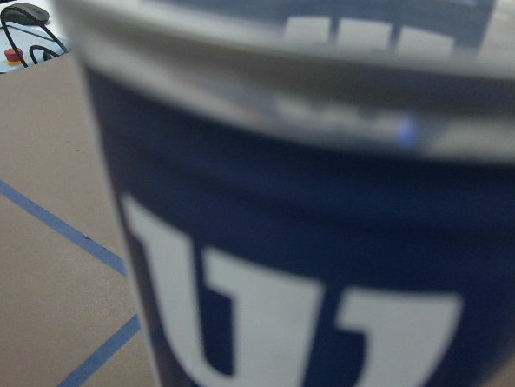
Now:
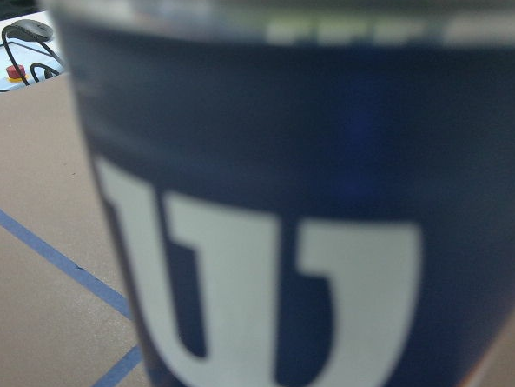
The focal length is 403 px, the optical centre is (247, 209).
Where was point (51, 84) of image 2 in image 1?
[51, 66]
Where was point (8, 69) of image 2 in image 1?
[6, 52]
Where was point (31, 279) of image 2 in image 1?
[40, 248]
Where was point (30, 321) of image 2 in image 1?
[41, 286]
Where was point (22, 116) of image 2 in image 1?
[24, 96]
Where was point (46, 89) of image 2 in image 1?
[46, 71]
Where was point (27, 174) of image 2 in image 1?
[31, 151]
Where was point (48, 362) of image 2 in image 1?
[59, 323]
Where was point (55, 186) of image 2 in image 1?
[59, 162]
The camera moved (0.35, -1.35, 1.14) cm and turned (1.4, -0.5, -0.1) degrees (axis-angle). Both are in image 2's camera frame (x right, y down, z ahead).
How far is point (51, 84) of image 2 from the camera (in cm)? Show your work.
Same point in image 1: (51, 66)
Lens distortion: small
With the camera's turn undone = (51, 66) rotated by (-1.4, 0.5, 0.1) degrees = (57, 77)
Shift in y = 77 - 84 = -7 px, too small to triangulate
Estimated depth ~ 52.4 cm
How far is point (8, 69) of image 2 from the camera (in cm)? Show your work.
Same point in image 1: (6, 52)
Lens distortion: small
With the camera's turn undone = (6, 52) rotated by (-1.4, 0.5, 0.1) degrees = (13, 64)
Shift in x = 13 - 8 = 5 px, too small to triangulate
Estimated depth ~ 70.2 cm
